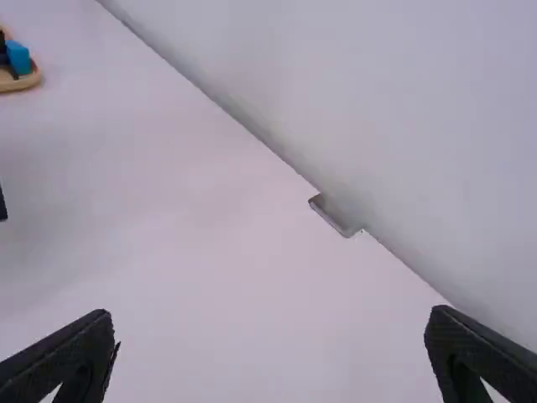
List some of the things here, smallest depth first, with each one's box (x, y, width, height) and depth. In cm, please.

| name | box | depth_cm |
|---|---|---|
| blue block | [6, 40, 26, 36] | 40.8 |
| wooden tray | [0, 25, 42, 68] | 42.0 |

